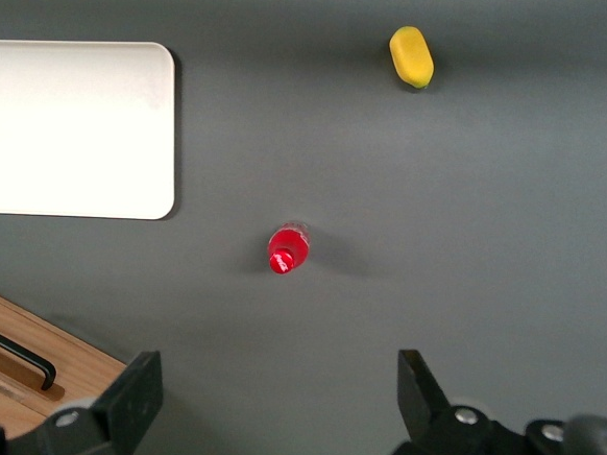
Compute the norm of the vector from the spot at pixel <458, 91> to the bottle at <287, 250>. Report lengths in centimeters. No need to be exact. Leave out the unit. 36
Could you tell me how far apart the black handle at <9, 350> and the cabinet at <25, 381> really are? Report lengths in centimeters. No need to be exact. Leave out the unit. 5
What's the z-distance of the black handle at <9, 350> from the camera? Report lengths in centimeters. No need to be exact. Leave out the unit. 55
